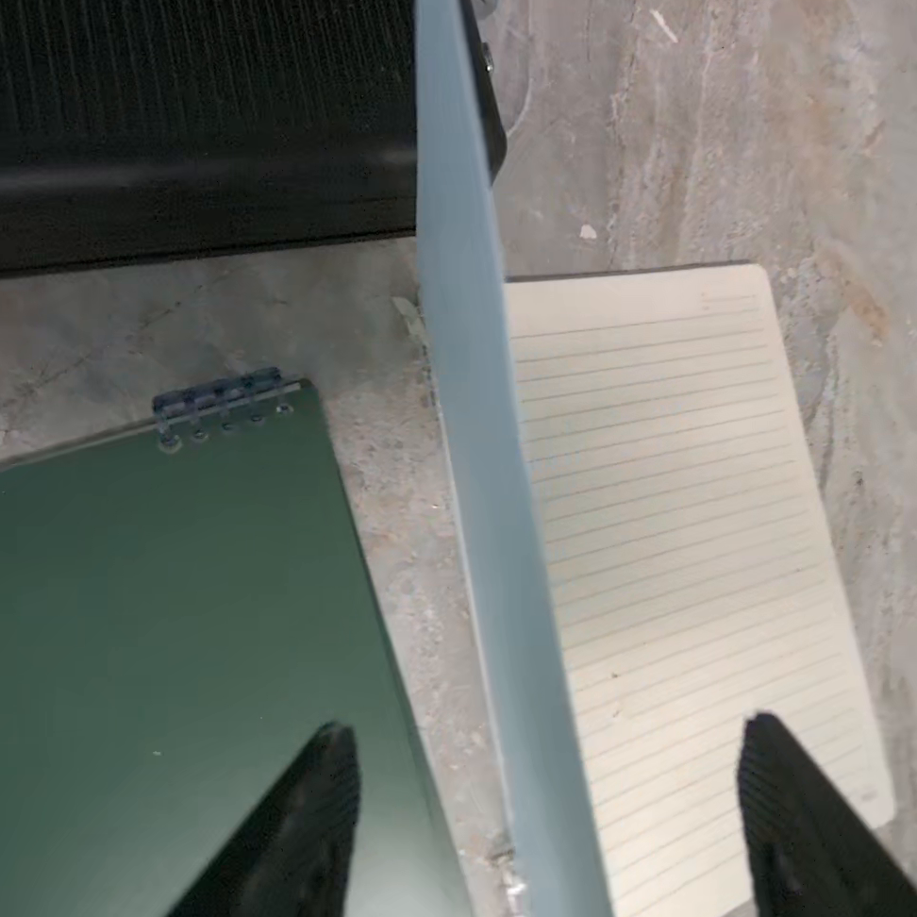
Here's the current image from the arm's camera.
Operator: Figure out the distance from the fingertips to the beige CAMP notebook.
[1] 0.379 metres
[2] 0.211 metres
Robot: [2]
